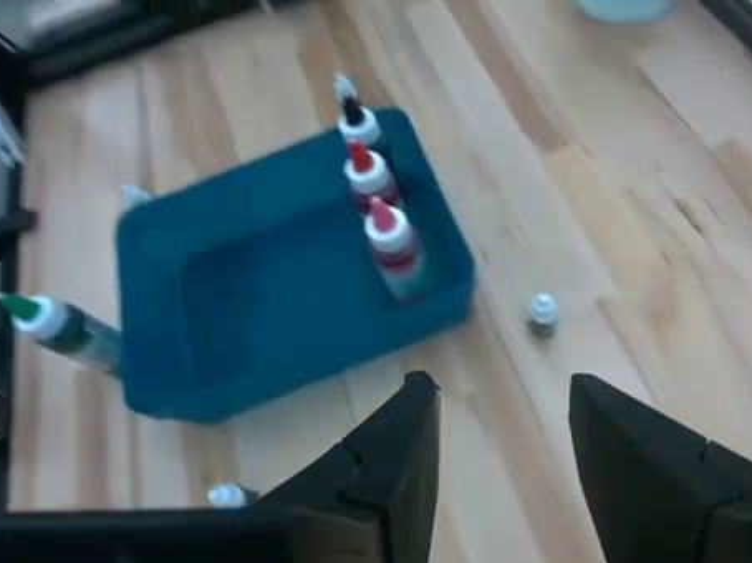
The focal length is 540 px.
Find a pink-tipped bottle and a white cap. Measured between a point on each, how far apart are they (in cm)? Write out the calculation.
Pink-tipped bottle: pixel (395, 245), depth ≈ 35.0 cm
White cap: pixel (542, 307), depth ≈ 36.9 cm
Difference across the image ≈ 10.7 cm
Depth difference = 36.9 − 35.0 = 1.9 cm
Distance = √(difference across the image² + depth difference²) = √(10.7² + 1.9²) = 10.9 cm
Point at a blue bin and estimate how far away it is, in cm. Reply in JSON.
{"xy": [259, 307], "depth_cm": 45.4}
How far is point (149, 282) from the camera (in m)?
0.44
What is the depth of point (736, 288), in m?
0.40
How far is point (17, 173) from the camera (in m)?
0.58
